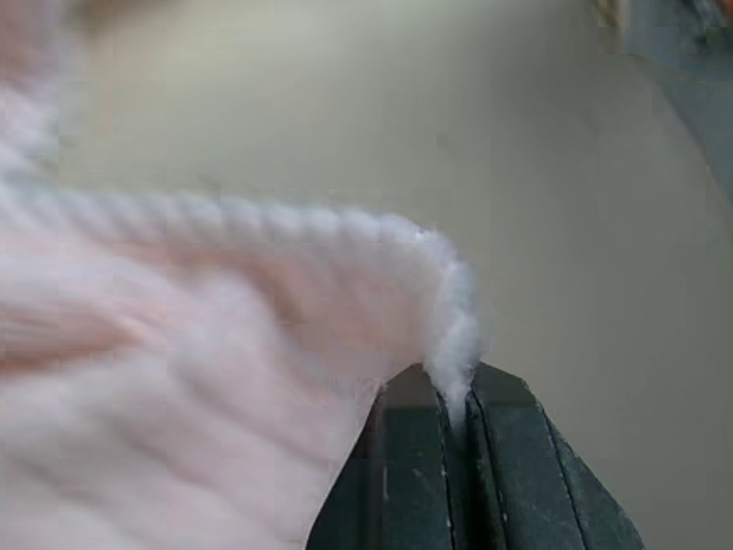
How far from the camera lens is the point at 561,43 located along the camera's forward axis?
203 mm

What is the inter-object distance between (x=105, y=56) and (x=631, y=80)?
15.4 cm

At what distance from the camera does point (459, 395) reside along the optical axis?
9.3 cm

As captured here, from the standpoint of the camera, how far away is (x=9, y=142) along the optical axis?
0.190m

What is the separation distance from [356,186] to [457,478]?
3.07 inches

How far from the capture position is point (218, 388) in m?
0.103

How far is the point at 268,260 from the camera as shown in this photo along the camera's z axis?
12.3 centimetres

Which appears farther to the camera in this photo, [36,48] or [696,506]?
[36,48]

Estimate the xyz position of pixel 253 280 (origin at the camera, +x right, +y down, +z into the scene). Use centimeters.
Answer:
(-2.0, 0.1, 12.2)

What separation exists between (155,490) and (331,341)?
0.122 ft

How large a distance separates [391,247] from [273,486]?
0.047 metres

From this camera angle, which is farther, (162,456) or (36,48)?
(36,48)

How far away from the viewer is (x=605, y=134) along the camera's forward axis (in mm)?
169

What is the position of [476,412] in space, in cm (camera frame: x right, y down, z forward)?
(1.4, 1.8, 8.5)

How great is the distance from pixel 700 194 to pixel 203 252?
0.365 ft

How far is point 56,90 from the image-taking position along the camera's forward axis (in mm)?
208

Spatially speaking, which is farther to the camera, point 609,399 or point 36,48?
point 36,48

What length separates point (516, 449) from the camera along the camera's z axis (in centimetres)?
7.5

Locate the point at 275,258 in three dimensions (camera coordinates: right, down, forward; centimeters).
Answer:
(-1.7, -0.3, 12.3)

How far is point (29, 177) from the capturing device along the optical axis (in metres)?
0.184

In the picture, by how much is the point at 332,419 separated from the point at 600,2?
7.10 inches
